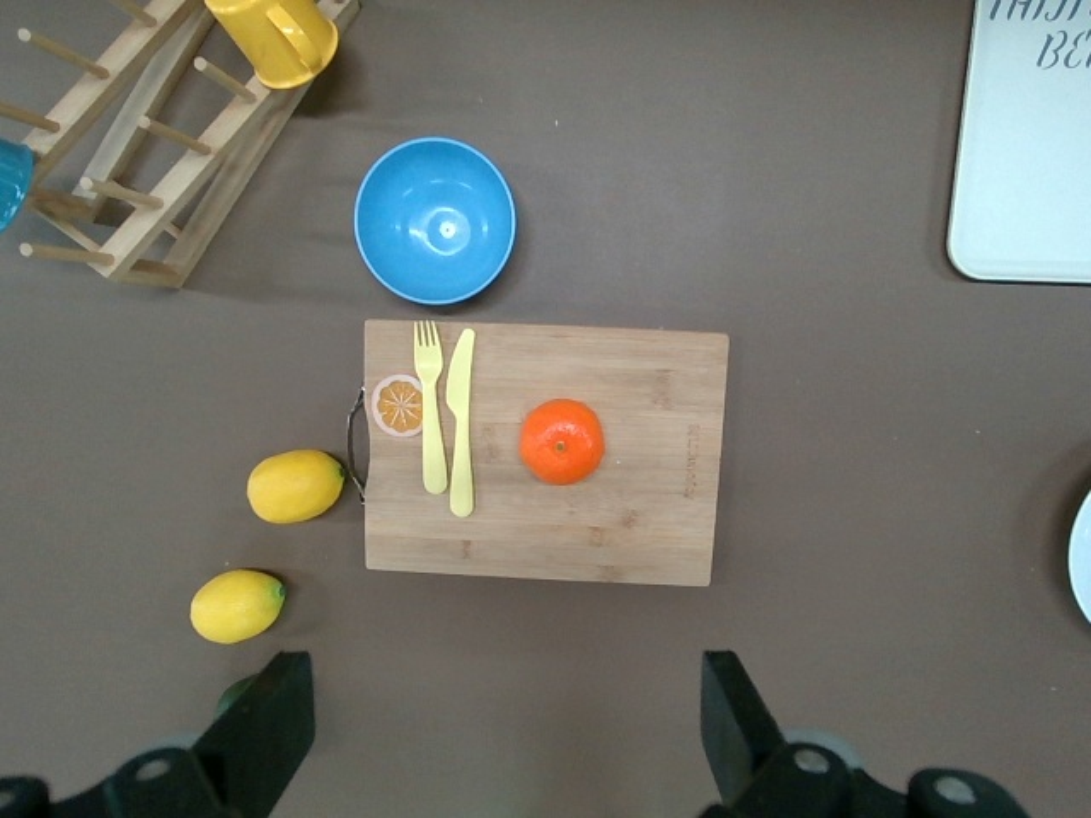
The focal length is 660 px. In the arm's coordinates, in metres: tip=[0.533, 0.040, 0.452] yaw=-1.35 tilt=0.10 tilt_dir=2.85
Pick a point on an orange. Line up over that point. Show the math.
Orange: pixel (563, 443)
Where the gripper would land: (562, 404)
Error right in the image ≈ 0.002 m
Error up in the image ≈ -0.028 m
Image right, in the arm's axes = (cos(yaw), sin(yaw)) = (cos(-1.35), sin(-1.35)) = (0.219, -0.976)
Image up, in the arm's axes = (-sin(yaw), cos(yaw)) = (0.976, 0.219)
Move = error right × image right + error up × image up = 0.002 × (0.219, -0.976) + (-0.028) × (0.976, 0.219) = (-0.027, -0.008) m
New position = tip + move = (0.533, 0.040) + (-0.027, -0.008) = (0.506, 0.032) m
Distance to move = √((-0.027)² + (-0.008)²) = 0.028 m
Lined up before moving (within 0.02 m)? 0.028 ≥ 0.02, so no
